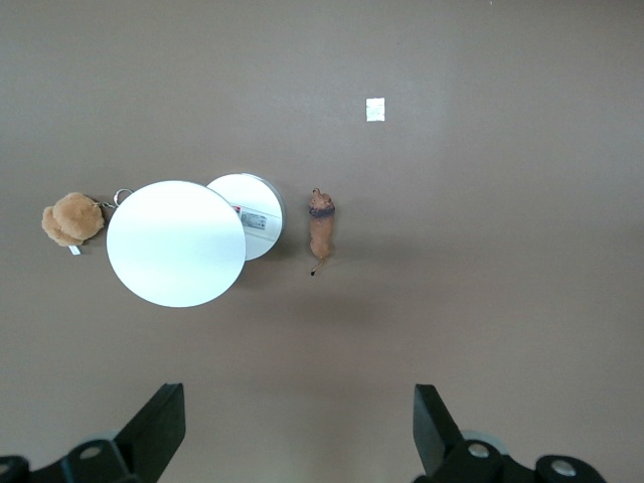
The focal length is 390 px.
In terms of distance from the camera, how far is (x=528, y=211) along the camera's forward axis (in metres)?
0.548

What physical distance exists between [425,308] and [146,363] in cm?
44.0

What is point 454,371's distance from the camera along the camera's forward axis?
1.982ft

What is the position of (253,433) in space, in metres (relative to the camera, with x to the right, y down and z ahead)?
(-0.118, 0.306, 0.633)

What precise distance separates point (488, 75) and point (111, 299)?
62.3 cm

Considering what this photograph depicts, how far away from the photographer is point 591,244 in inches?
21.95

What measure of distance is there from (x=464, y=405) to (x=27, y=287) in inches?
27.46

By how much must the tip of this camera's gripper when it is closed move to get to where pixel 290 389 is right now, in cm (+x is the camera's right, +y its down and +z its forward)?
(-4.5, 16.5, 45.0)

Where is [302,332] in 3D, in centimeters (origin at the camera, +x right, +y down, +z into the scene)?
(-3.5, 13.2, 59.3)

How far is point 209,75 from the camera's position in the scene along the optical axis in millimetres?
514

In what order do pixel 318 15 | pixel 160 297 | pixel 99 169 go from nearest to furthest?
pixel 160 297
pixel 318 15
pixel 99 169

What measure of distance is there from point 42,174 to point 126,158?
4.89 inches

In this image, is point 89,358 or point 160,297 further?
point 89,358

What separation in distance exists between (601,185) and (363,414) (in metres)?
0.486

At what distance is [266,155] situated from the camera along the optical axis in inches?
21.11

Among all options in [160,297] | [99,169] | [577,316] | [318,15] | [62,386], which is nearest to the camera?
[160,297]

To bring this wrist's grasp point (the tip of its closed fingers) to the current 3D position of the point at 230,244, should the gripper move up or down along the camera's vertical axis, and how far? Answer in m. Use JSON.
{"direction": "up", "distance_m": 0.064}

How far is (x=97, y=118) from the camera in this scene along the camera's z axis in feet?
1.732

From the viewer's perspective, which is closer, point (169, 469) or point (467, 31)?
point (467, 31)

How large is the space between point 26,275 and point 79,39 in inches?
13.63

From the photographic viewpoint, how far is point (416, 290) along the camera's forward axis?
1.889 ft

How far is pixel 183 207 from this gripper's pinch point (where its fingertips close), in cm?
22.6

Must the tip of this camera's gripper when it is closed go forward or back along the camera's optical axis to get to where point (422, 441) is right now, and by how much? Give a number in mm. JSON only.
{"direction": "back", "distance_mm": 28}

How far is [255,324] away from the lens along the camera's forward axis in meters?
0.591

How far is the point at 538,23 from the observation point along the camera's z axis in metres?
0.496

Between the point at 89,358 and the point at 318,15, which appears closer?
the point at 318,15

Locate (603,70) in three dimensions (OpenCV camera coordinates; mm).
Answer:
(364, -229, 507)
